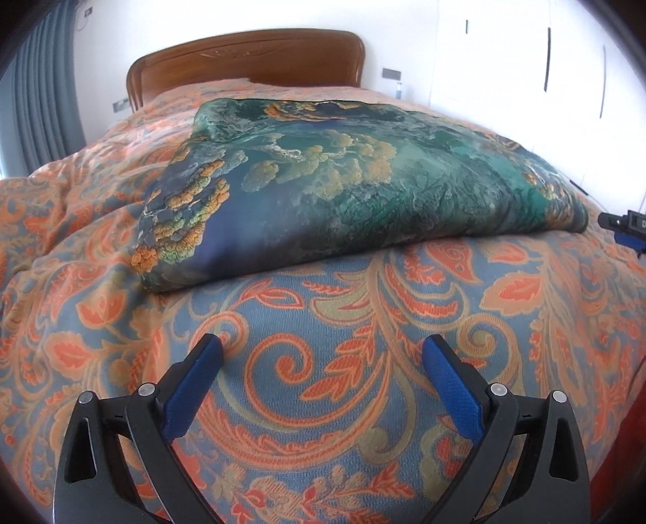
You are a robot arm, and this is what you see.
[request] Relative to the camera, is the surface at column 179, row 333 farther off than the surface at column 435, row 240? (yes/no)
[reply] No
[request] the depth at the surface at column 485, row 202 (centimeters)? Digits only.
[reply] 15.7
[request] Does the surface at column 125, row 335 sit beyond the 7.7 centimeters mark from the camera? (yes/no)
[reply] Yes
